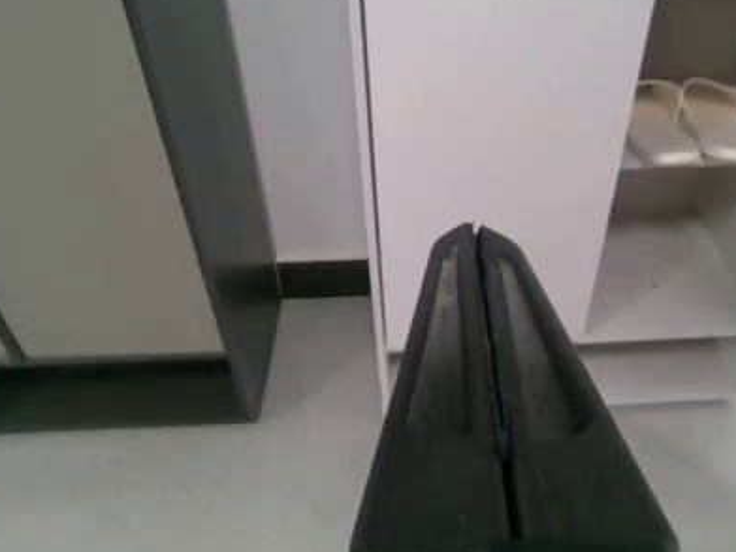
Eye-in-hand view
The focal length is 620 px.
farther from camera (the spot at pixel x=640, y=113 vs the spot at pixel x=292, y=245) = spot at pixel x=292, y=245
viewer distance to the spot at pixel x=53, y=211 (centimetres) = 68.1
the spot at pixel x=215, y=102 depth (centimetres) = 77.3
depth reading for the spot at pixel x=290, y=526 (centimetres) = 77.8
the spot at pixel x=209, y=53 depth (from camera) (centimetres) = 75.4
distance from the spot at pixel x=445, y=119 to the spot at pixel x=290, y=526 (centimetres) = 52.9
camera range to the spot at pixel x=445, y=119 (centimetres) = 62.3
